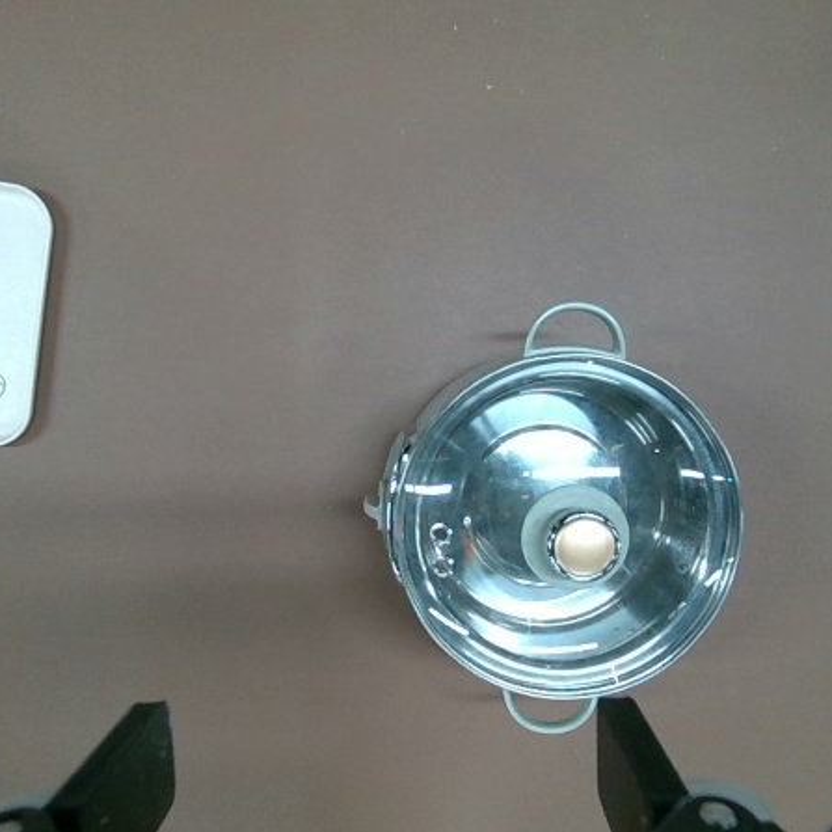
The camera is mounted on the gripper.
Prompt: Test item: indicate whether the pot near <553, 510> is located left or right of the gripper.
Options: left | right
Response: right

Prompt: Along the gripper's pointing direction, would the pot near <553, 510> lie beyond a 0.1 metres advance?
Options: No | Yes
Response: Yes

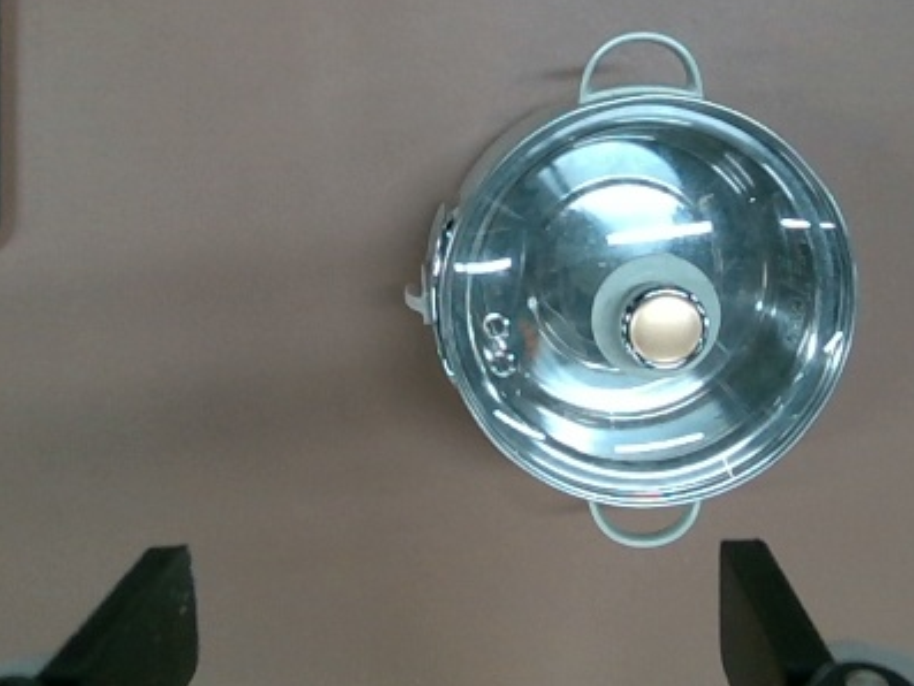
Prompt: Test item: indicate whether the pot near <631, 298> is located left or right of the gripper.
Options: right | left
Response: right

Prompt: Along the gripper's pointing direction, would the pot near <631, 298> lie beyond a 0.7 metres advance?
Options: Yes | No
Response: No

